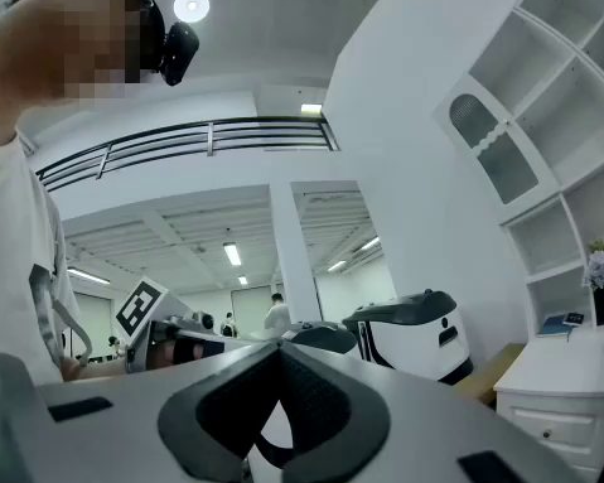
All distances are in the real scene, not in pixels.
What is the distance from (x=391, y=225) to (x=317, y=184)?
0.898 metres

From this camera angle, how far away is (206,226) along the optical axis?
2682 millimetres

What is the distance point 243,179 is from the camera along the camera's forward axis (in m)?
1.877

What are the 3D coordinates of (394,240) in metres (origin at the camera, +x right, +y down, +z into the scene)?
(0.791, -0.017, 1.584)

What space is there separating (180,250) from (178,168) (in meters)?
1.748

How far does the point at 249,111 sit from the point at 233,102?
0.988 ft

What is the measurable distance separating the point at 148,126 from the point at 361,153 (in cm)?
274.5

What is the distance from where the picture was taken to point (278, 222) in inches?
66.78

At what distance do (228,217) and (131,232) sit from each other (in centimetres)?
160.1

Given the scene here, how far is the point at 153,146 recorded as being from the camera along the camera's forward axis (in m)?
1.934

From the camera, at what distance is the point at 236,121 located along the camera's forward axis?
2.249m

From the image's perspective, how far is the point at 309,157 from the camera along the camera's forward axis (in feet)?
6.782

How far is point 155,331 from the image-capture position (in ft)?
0.433

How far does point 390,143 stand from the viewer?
144.2 centimetres

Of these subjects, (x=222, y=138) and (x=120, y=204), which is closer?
(x=120, y=204)

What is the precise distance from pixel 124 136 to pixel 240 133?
5.433 feet

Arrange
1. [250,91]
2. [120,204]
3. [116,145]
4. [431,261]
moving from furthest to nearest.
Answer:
1. [250,91]
2. [116,145]
3. [120,204]
4. [431,261]

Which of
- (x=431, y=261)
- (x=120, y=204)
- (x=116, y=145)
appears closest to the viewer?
(x=431, y=261)

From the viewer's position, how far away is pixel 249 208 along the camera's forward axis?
263.3 centimetres

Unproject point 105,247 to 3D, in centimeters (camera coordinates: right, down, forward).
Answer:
(-340.0, 5.3, 235.4)

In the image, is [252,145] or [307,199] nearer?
[252,145]

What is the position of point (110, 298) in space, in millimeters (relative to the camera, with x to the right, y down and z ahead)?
(-4848, 1387, 3371)

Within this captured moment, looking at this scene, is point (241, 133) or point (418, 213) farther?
point (241, 133)
